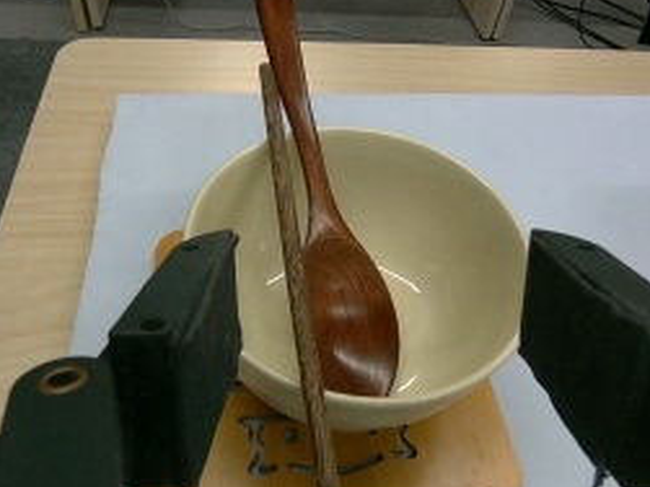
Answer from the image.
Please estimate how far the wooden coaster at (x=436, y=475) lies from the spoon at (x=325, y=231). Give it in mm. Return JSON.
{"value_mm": 100}
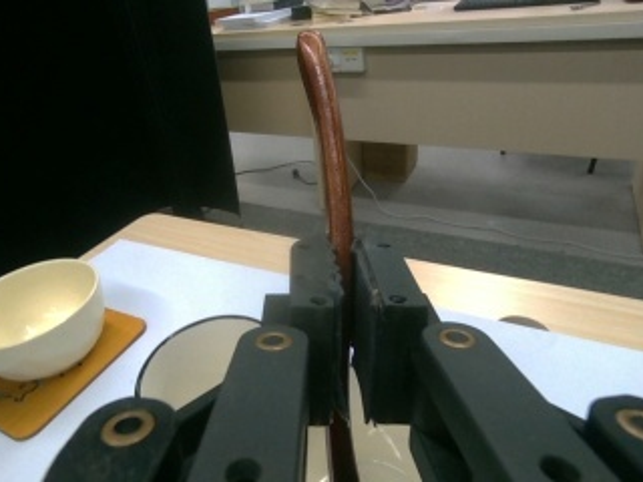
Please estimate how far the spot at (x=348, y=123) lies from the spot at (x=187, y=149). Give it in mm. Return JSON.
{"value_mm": 626}
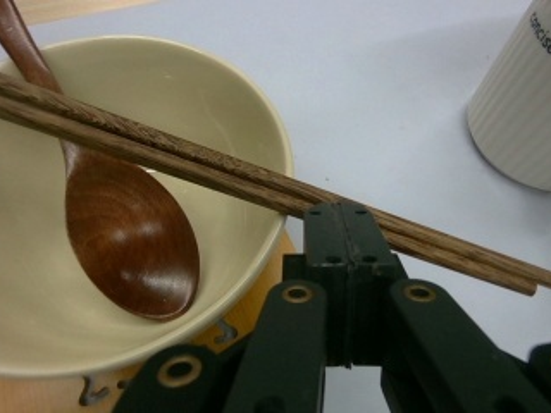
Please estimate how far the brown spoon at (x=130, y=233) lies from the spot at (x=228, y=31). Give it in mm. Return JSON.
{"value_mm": 172}
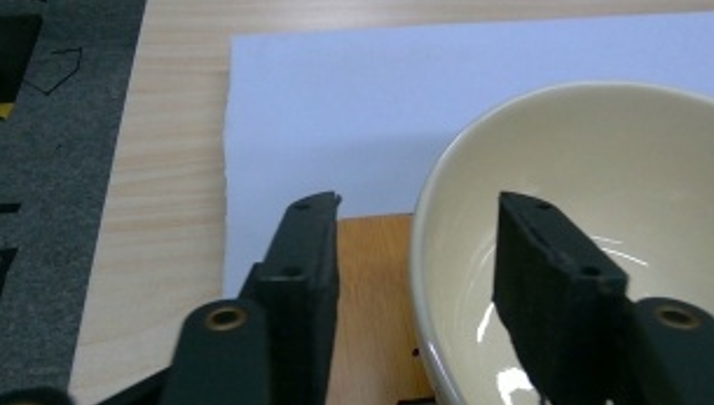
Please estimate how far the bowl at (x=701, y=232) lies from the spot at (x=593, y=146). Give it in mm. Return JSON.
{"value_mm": 44}
